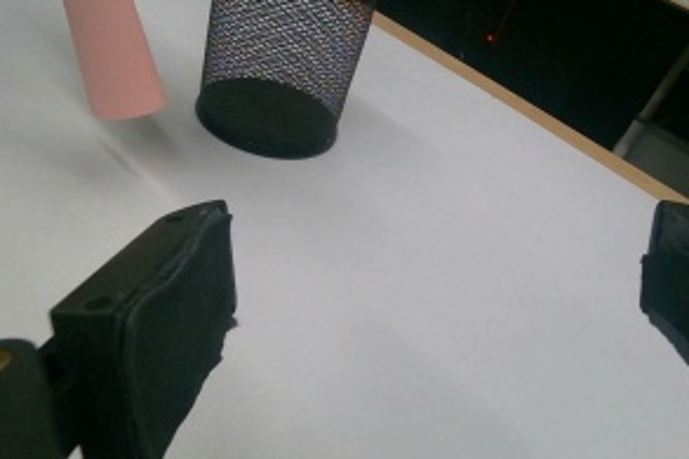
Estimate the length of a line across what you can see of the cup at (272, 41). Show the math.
Physical size ≈ 7.5 cm
Edge pixels: (211, 21), (354, 68)
Size in the image = sqrt((354 - 211)^2 + (68 - 21)^2) = 151 px
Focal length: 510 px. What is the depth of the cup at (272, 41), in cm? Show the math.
Distance = focal length * physical size / size in the image = 510 * 7.5 / 151 = 25.3 cm
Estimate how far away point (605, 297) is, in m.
0.278
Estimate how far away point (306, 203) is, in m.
0.258
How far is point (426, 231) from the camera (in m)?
0.273
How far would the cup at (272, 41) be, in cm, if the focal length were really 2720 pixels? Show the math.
Distance = focal length * physical size / size in the image = 2720 * 7.5 / 151 = 135.1 cm
